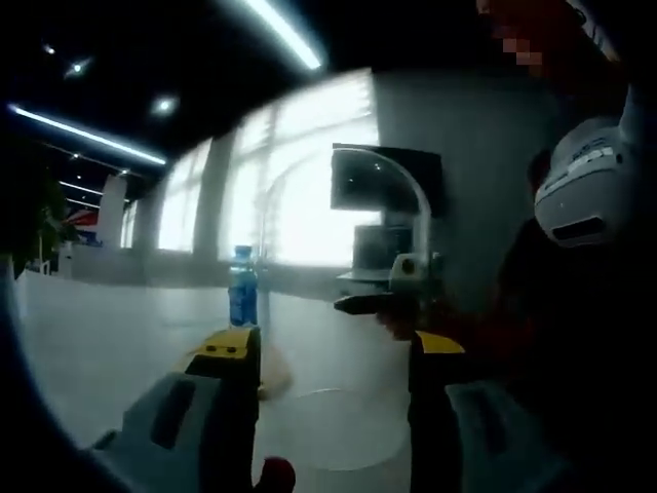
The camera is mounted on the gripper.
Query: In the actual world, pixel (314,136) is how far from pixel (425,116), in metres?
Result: 0.964 metres.
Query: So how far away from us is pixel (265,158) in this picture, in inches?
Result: 79.7 inches.
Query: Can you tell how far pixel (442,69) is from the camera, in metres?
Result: 1.267 metres.
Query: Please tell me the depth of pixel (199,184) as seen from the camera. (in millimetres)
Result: 2597 millimetres.
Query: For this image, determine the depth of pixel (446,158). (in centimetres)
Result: 120.9 centimetres.
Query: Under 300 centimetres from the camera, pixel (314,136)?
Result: Yep.
